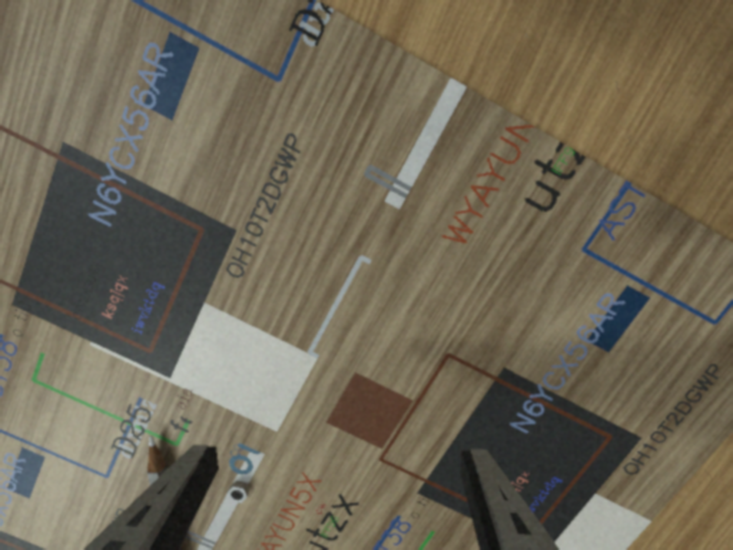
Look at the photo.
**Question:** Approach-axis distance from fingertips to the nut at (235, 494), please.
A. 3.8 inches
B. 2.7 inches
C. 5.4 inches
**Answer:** A. 3.8 inches

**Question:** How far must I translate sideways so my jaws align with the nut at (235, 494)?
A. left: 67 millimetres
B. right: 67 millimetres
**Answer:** A. left: 67 millimetres

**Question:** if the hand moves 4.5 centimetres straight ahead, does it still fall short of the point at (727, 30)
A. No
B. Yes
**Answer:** B. Yes

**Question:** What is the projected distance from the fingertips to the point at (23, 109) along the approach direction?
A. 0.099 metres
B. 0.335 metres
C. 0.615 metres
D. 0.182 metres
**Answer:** A. 0.099 metres

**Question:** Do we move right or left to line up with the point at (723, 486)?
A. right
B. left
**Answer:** A. right

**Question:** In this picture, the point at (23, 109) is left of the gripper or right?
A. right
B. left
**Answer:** B. left

